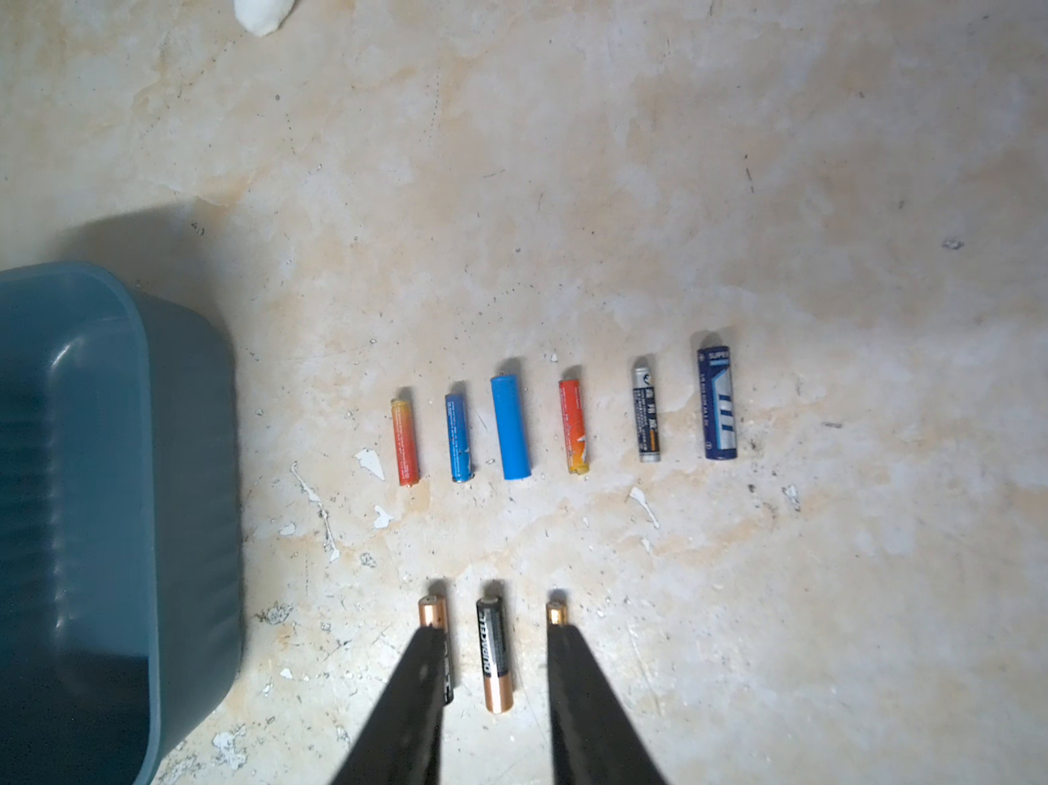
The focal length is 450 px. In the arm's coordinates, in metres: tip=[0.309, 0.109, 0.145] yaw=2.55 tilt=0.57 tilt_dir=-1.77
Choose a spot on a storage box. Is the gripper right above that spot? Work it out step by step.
Storage box: at (48, 531)
Going straight down, the gripper lands at: (542, 520)
Error right in the picture: about -0.308 m
Error up in the picture: about -0.020 m
Picture right, in the arm's axes = (cos(yaw), sin(yaw)) = (cos(2.55), sin(2.55)) = (-0.830, 0.558)
Picture up, in the arm's axes = (-sin(yaw), cos(yaw)) = (-0.558, -0.830)
Move = error right * picture right + error up * picture up = -0.308 * (-0.830, 0.558) + (-0.020) * (-0.558, -0.830) = (0.267, -0.155) m
Target = tip + move = (0.309, 0.109) + (0.267, -0.155) = (0.576, -0.046) m
Distance to move = sqrt(0.267^2 + (-0.155)^2) = 0.309 m
Lined up (within 0.02 m)? 0.309 >= 0.02, so no
